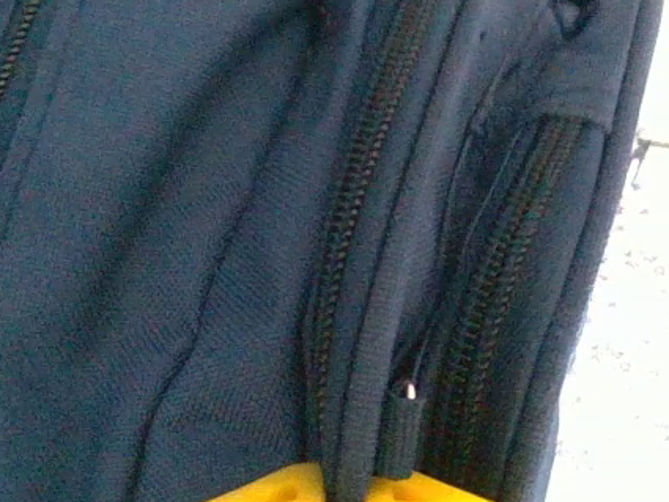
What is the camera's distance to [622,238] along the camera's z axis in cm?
73.3

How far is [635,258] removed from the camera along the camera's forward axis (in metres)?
0.719

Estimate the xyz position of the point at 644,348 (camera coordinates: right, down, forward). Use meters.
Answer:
(0.345, 0.109, 0.688)

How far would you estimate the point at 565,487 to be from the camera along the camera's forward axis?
68.7 centimetres

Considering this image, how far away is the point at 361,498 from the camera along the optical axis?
0.245 feet

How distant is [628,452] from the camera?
0.666 m

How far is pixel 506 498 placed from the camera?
0.088 m

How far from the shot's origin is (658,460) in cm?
65.0

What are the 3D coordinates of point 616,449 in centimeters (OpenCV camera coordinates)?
(30.8, 21.7, 67.3)

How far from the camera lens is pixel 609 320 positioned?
2.344 ft

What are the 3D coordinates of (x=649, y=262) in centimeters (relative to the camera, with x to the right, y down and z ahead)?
(36.0, 1.3, 71.1)

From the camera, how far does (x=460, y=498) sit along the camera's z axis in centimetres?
7.6
